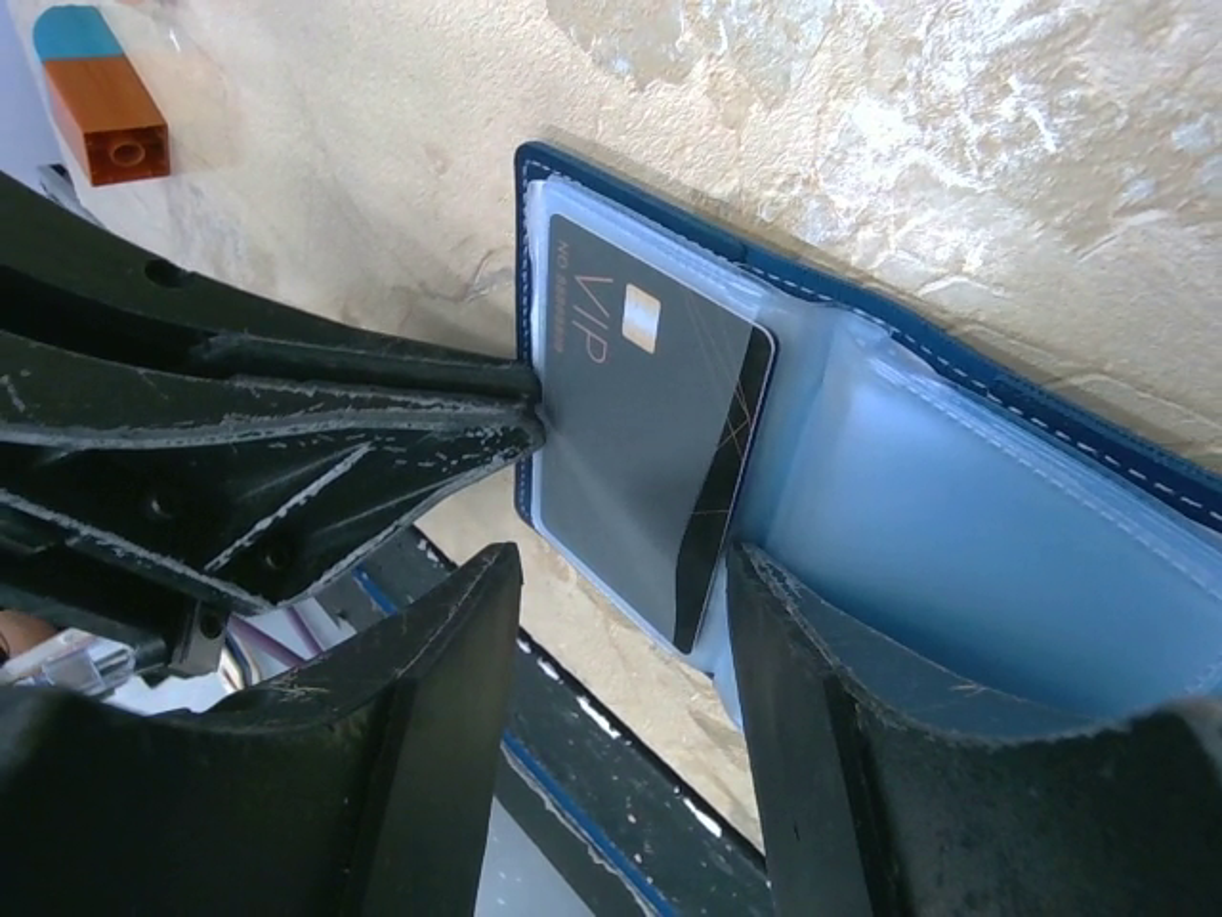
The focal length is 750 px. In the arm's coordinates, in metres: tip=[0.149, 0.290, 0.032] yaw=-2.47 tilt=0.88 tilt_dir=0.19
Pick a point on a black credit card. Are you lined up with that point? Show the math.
Black credit card: pixel (655, 373)
Spot straight below the gripper: (661, 537)
Gap right in the image ~ 0.000 m
Gap up in the image ~ 0.037 m
Image right, in the arm's axes = (cos(yaw), sin(yaw)) = (cos(-2.47), sin(-2.47)) = (-0.783, -0.622)
Image up, in the arm's axes = (-sin(yaw), cos(yaw)) = (0.622, -0.783)
Move = gap right * image right + gap up * image up = 0.000 * (-0.783, -0.622) + 0.037 * (0.622, -0.783) = (0.023, -0.029) m
Goal = tip + move = (0.149, 0.290) + (0.023, -0.029) = (0.172, 0.261) m
Distance to move = sqrt(0.023**2 + (-0.029)**2) = 0.037 m
Lined up (within 0.02 m)? 0.037 >= 0.02, so no
